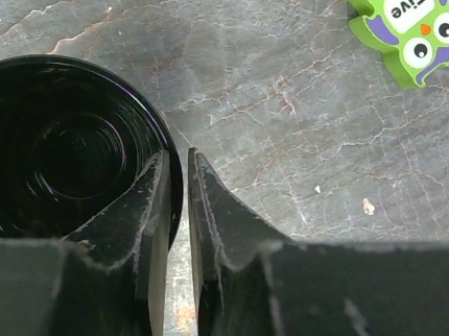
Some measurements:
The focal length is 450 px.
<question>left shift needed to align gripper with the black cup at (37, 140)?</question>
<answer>yes</answer>
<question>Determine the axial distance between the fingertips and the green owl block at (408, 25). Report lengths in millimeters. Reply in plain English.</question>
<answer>For the fingertips to be even with the green owl block at (408, 25), the arm must advance 115 mm.</answer>
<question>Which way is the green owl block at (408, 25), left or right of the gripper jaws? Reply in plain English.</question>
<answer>With the gripper as reference, the green owl block at (408, 25) sits to the right.</answer>
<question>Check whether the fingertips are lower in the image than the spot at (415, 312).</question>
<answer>No.</answer>
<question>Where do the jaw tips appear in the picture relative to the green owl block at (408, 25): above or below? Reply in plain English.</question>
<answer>The jaw tips appear below the green owl block at (408, 25) in the picture.</answer>
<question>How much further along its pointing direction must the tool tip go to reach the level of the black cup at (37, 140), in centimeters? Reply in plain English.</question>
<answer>The black cup at (37, 140) lies ahead of the gripper tips, along the gripper axis, by 4.1 cm.</answer>
